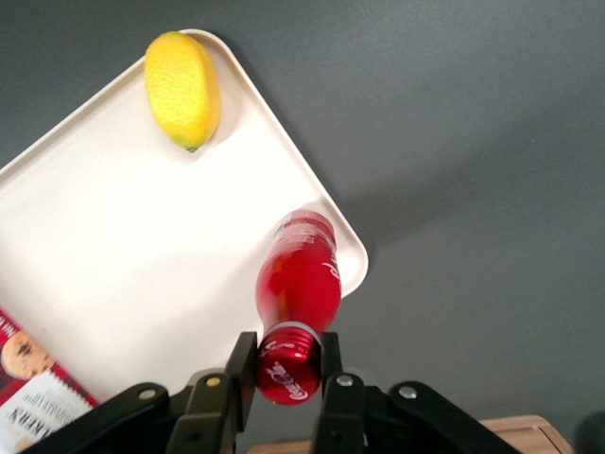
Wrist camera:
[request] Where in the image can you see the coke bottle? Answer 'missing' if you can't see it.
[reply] x=301, y=277
